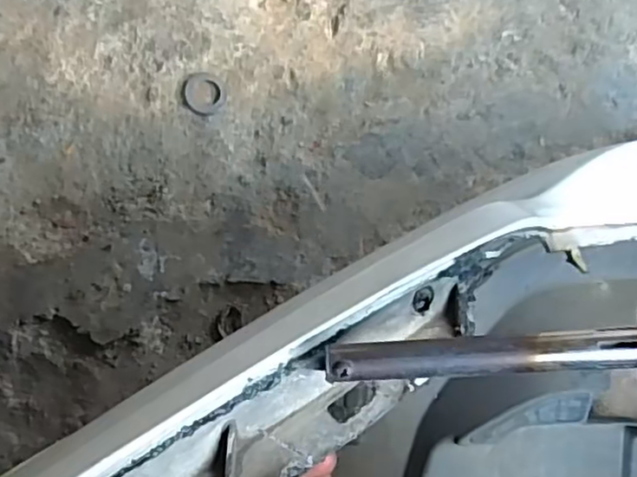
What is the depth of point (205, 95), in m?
0.675
